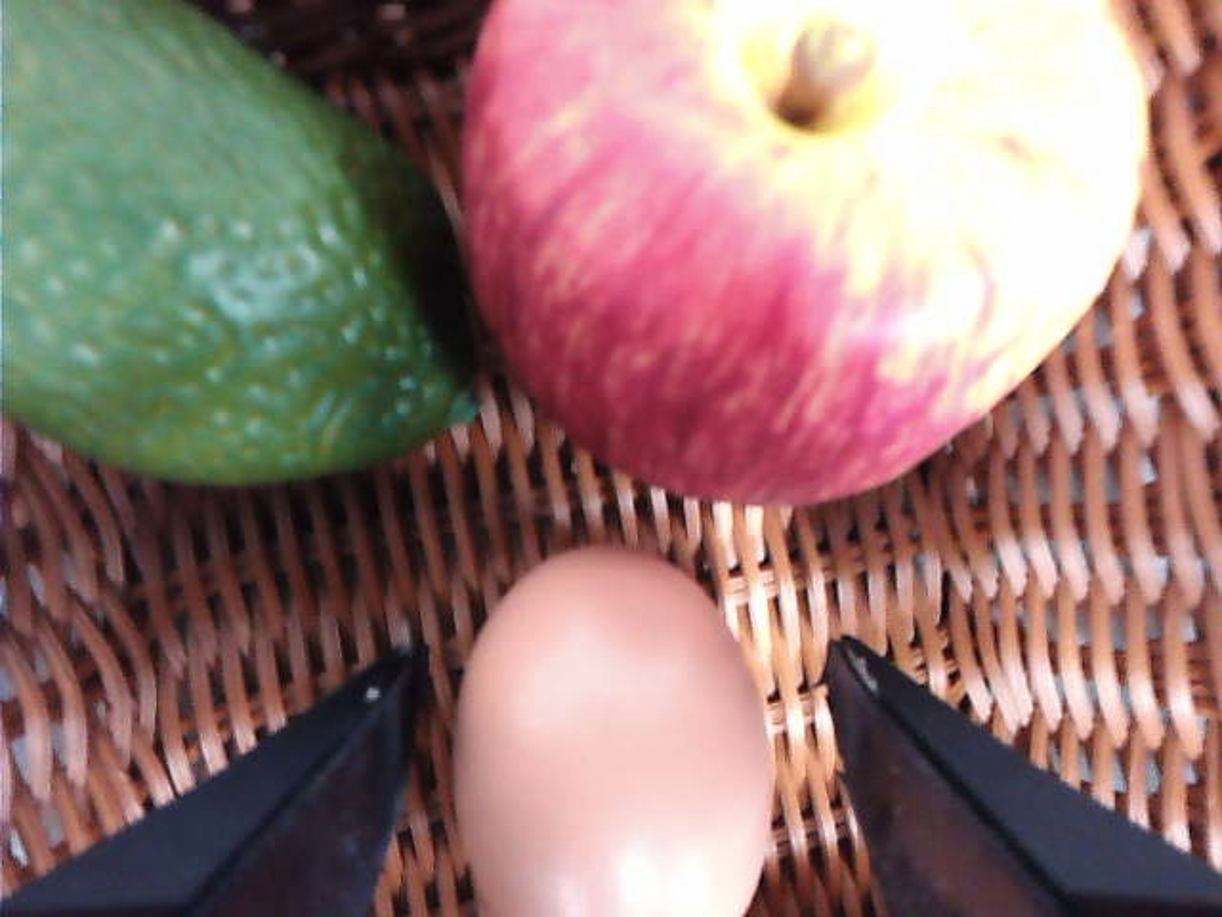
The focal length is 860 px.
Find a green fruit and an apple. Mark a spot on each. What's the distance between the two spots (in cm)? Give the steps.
Green fruit: at (235, 310), depth ≈ 9.0 cm
Apple: at (778, 237), depth ≈ 7.0 cm
Gap across the image ≈ 5.3 cm
Depth gap = 9.0 - 7.0 = 2.0 cm
Distance = sqrt(gap across the image^2 + depth gap^2) = sqrt(5.3^2 + 2.0^2) = 5.7 cm
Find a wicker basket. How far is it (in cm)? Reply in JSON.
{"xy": [1037, 572], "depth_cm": 13.1}
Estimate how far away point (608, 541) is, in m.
0.142
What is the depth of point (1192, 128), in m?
0.101
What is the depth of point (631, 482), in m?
0.140
